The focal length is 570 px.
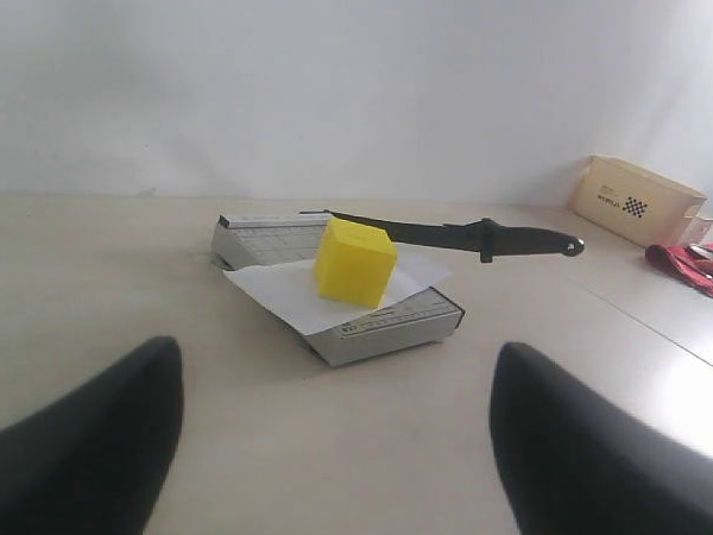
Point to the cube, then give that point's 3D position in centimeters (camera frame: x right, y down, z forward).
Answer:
(355, 262), at (-0.1, -0.5, 53.3)

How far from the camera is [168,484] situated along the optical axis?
358 millimetres

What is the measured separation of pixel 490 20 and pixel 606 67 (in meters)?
0.424

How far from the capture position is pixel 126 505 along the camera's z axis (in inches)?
3.67

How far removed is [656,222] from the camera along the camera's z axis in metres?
1.355

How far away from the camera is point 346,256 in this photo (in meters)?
0.528

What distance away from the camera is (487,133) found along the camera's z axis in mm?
1087

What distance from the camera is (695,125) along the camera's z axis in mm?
1682

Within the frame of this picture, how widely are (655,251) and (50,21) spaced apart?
1.180m

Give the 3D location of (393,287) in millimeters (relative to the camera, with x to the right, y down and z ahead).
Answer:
(40, 21, 613)

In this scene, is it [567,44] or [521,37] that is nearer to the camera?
[521,37]

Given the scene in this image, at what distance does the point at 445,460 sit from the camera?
18.07 inches

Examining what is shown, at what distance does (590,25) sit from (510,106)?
22.1cm

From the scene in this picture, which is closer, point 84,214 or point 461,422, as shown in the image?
point 461,422

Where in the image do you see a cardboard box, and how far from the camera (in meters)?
(636, 199), 1.373 meters

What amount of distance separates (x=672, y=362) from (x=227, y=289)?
58.1 cm

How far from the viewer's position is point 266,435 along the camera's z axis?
42.1 centimetres

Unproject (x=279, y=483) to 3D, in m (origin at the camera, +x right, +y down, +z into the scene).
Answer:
(-0.051, 0.143, 0.387)

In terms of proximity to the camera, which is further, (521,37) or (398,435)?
(521,37)
